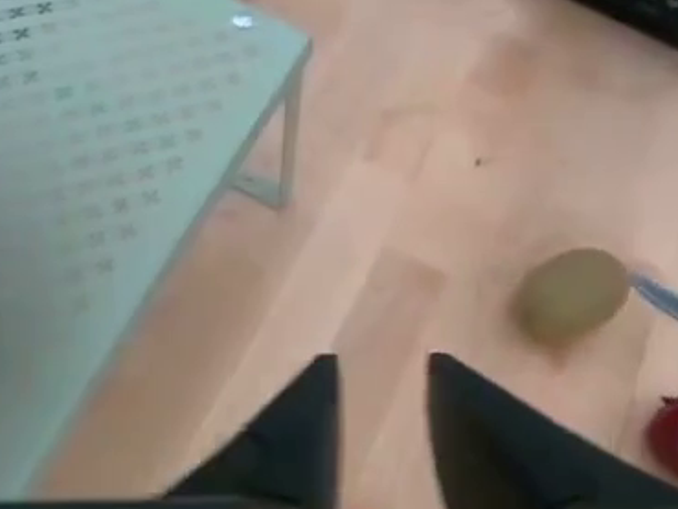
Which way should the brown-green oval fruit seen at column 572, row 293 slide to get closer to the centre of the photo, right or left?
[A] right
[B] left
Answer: [B] left
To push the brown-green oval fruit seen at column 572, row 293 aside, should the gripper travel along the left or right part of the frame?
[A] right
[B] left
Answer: [A] right
